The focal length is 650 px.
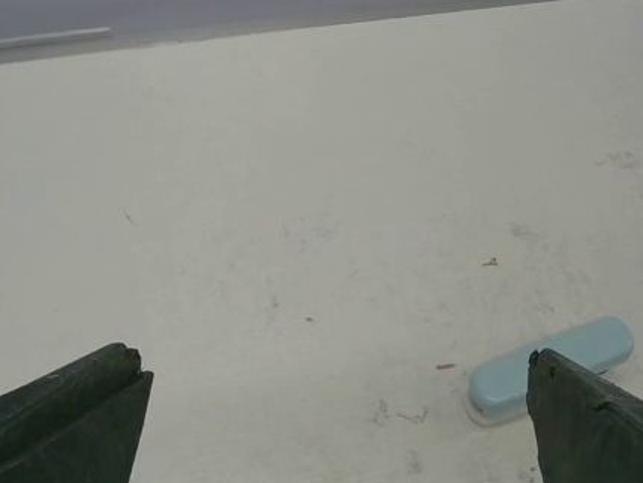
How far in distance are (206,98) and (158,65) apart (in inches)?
2.41

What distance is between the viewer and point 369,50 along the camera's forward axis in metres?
0.61

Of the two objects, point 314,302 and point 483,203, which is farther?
point 483,203

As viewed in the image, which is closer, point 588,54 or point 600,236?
point 600,236

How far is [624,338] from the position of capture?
383 mm

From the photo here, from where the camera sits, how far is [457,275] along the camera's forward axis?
468 mm

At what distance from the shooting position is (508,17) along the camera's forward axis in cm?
63.1

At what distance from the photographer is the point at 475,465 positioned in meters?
0.39

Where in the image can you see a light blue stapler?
(579, 347)

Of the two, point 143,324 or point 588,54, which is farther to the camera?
point 588,54

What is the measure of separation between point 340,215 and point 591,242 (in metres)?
0.19

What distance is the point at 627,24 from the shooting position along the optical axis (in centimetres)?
62.5

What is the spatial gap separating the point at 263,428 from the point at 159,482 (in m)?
0.07

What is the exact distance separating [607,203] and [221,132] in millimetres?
317

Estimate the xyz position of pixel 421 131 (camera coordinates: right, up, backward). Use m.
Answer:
(0.085, 0.092, -0.548)

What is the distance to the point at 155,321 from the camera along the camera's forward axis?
17.73 inches

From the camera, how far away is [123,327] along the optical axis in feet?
1.47

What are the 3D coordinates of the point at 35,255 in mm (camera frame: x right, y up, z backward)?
(-208, -11, -482)
